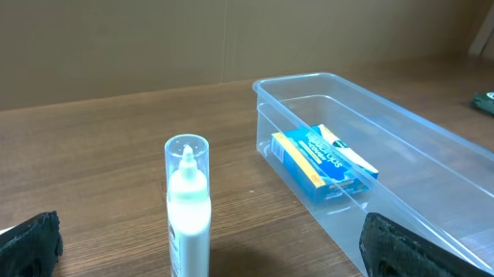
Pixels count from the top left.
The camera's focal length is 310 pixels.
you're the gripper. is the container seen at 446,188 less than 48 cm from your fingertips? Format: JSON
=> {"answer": true}
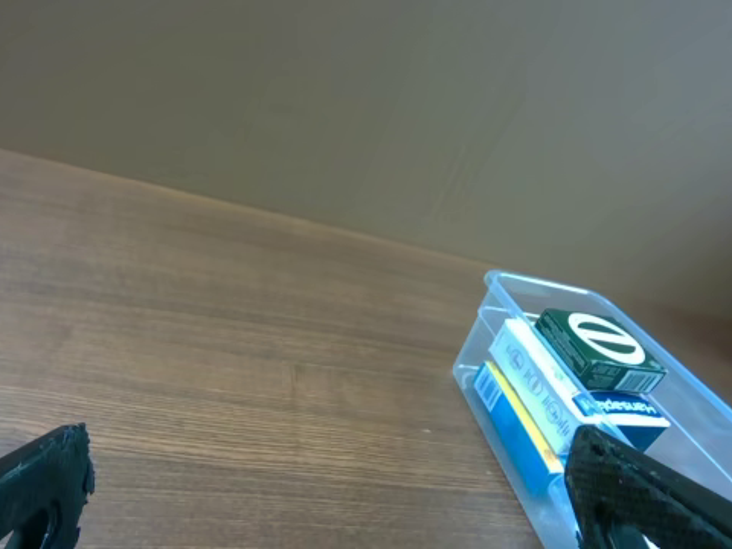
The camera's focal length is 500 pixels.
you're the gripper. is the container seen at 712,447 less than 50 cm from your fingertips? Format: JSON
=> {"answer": true}
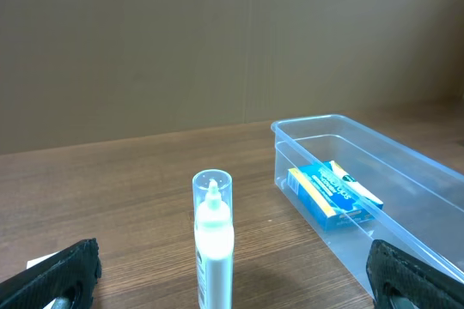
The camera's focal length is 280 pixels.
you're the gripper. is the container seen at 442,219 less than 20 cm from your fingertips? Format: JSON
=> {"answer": false}
